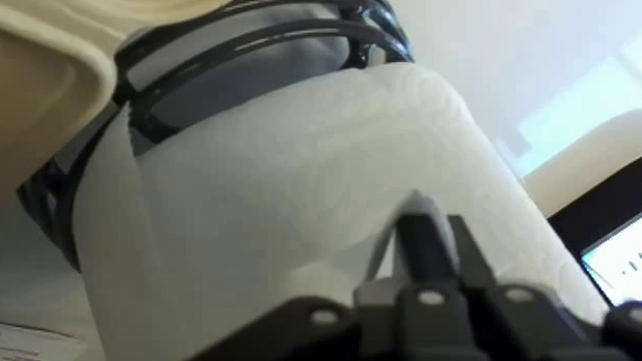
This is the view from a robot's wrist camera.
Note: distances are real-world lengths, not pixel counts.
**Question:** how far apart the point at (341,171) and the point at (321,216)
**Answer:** Roughly 1.6 cm in a straight line.

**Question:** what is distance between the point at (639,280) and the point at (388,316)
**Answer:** Roughly 68.6 cm.

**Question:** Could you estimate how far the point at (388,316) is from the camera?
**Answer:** Roughly 13.1 cm from the viewpoint.

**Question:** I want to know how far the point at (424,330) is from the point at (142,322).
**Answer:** I get 12.9 cm.

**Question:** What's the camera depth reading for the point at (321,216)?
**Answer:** Somewhere near 21.3 cm.

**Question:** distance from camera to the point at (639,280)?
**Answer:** I'd say 74.6 cm.

